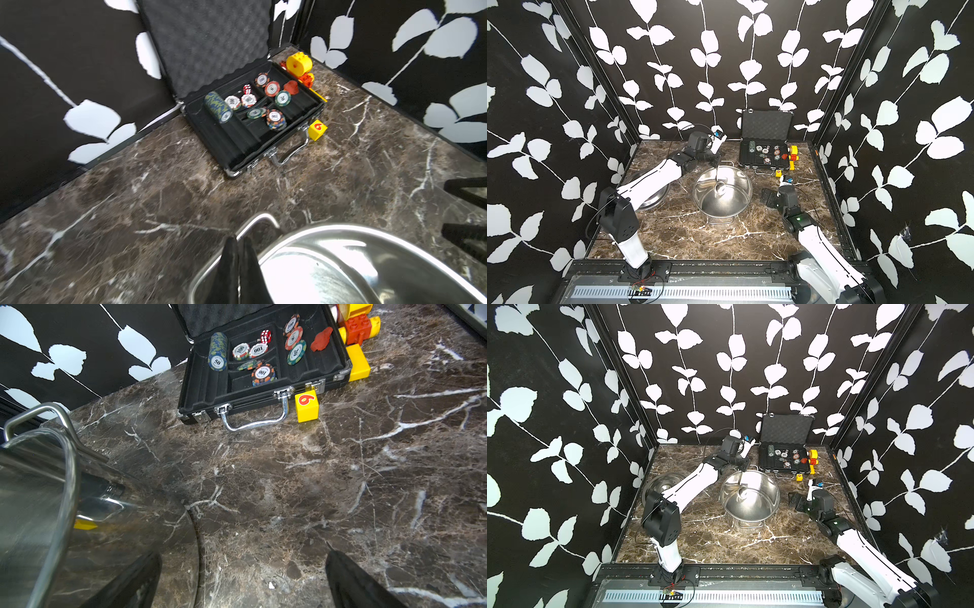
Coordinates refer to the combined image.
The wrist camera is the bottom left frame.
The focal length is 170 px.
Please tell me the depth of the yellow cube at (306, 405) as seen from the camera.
23cm.
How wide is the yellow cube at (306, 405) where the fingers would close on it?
3cm.
